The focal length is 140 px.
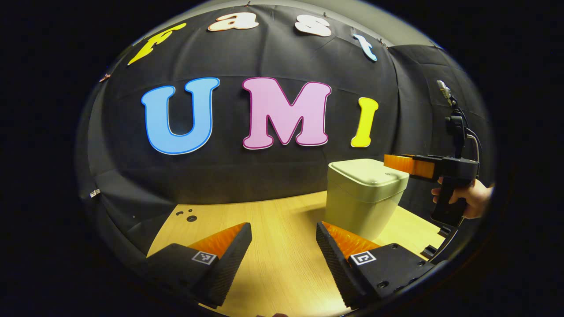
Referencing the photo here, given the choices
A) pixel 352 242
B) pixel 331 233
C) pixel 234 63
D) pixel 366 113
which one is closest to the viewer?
pixel 352 242

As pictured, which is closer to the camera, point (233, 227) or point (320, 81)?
point (233, 227)

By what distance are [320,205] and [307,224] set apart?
0.17 m

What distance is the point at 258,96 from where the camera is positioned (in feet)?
1.46

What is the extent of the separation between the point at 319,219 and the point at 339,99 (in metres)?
0.61

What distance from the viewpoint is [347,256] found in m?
0.07

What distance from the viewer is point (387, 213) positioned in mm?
307

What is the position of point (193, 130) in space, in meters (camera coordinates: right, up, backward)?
(-0.313, 0.128, -0.412)

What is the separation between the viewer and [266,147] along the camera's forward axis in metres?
0.54

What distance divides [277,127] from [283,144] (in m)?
0.08

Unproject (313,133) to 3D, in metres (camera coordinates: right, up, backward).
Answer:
(0.129, 0.139, -0.565)

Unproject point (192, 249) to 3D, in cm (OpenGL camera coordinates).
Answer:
(-6.2, -6.8, -6.4)

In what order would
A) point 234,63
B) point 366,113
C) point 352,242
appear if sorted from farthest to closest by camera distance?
1. point 366,113
2. point 234,63
3. point 352,242

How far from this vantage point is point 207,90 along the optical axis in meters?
0.38

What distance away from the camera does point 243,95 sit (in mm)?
431

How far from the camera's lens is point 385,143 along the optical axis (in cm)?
75.0

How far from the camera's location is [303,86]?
1.574 ft

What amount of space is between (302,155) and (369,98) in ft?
1.76

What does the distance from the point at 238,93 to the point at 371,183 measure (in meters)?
0.50

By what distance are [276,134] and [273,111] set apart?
10.0 cm

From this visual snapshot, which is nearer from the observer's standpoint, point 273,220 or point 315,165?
point 273,220

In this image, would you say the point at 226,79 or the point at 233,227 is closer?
the point at 233,227

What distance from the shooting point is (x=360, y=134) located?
0.65 metres
